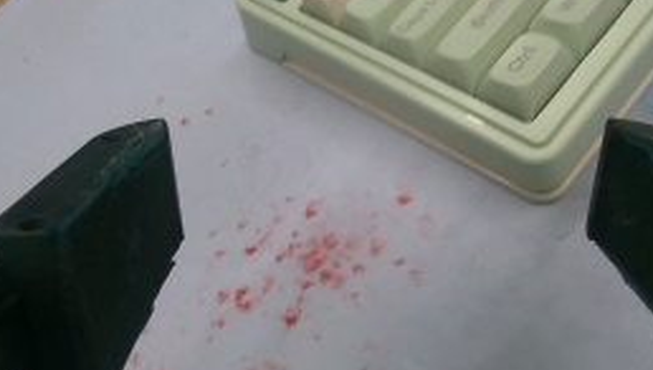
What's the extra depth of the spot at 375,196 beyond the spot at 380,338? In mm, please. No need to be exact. 24
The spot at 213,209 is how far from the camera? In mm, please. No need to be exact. 202
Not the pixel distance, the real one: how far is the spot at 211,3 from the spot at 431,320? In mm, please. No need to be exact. 197
